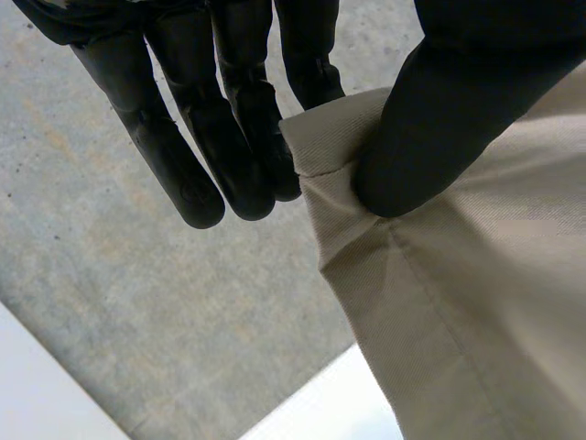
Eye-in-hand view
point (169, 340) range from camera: 25.1 inches.
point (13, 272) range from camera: 23.4 inches.
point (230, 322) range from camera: 25.7 inches.
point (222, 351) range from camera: 25.8 inches.
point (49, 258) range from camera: 23.7 inches.
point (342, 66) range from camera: 25.1 inches.
